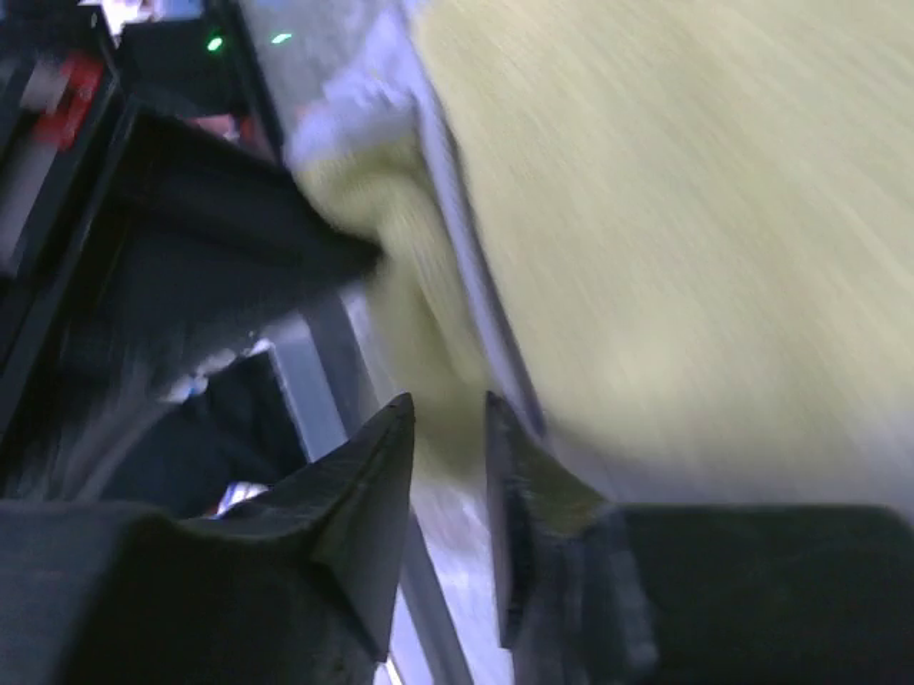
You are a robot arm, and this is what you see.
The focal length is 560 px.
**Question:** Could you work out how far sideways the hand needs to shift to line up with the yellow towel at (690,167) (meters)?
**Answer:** right by 0.042 m

